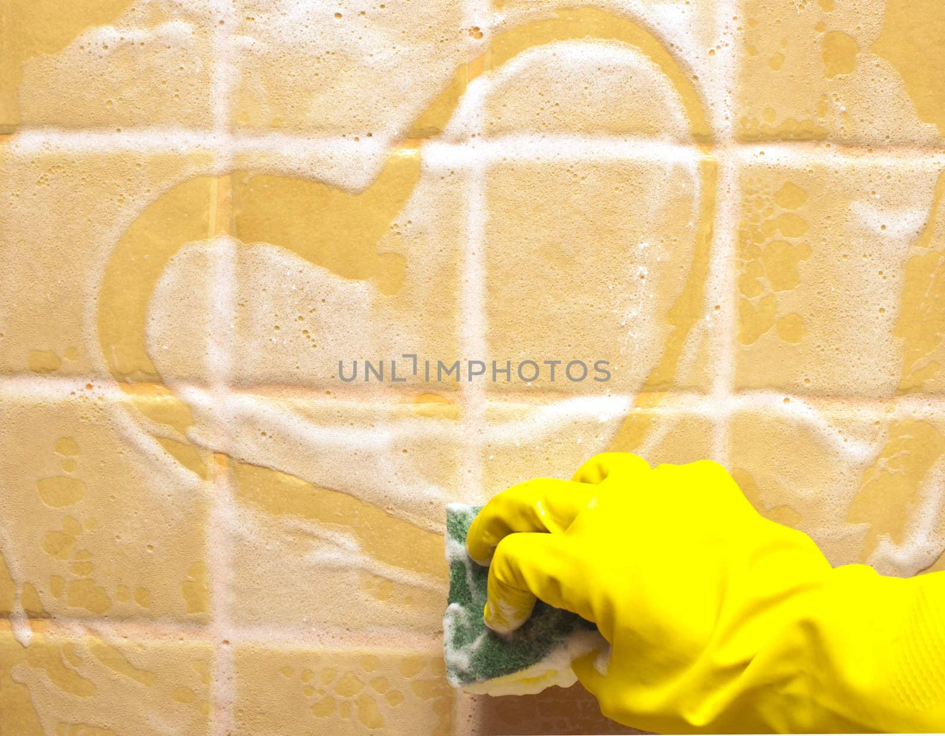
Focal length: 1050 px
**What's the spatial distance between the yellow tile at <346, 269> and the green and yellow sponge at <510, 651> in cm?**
17.5 centimetres

